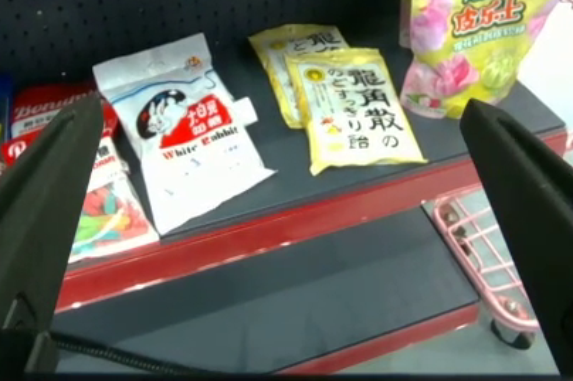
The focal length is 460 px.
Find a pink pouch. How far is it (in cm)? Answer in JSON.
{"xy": [478, 14], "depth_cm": 50.3}
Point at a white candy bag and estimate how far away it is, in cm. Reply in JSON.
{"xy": [183, 126], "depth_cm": 51.4}
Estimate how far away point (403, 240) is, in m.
0.901
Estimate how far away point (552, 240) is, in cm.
8.9
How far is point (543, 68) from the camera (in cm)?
142.5
